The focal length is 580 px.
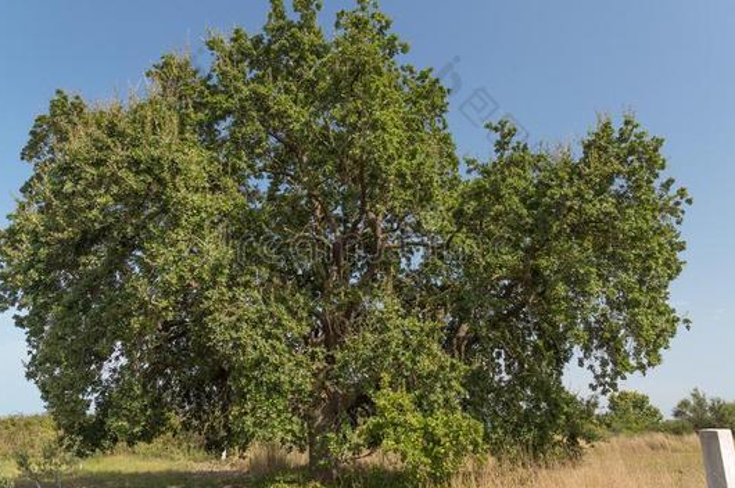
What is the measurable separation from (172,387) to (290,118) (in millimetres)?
8167

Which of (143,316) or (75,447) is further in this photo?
(75,447)

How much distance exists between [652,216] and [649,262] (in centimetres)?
128

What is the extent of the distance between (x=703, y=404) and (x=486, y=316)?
1131 inches

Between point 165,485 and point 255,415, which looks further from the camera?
point 165,485

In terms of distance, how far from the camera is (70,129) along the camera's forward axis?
14.2 meters

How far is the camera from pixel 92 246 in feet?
44.9

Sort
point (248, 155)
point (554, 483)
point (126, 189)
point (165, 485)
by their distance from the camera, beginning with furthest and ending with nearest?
point (165, 485) → point (248, 155) → point (126, 189) → point (554, 483)

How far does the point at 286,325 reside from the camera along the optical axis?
12.9 m

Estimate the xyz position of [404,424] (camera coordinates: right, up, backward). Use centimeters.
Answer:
(75, -367, -1190)

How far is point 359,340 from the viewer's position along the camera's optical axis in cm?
1301

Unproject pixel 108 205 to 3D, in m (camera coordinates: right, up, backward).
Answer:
(-5.54, 0.82, -12.44)

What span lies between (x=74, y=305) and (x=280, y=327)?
15.5 feet

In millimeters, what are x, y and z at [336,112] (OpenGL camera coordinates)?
(-725, 3048, -13509)

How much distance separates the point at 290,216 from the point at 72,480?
14.4m

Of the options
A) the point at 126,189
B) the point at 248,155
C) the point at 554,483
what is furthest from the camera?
the point at 248,155

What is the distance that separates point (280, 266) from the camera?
15152mm

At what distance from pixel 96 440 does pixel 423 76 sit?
13438 millimetres

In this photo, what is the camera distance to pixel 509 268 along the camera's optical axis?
1374cm

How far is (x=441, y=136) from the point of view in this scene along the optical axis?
53.9 ft

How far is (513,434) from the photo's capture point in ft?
46.9

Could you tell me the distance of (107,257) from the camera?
42.6ft
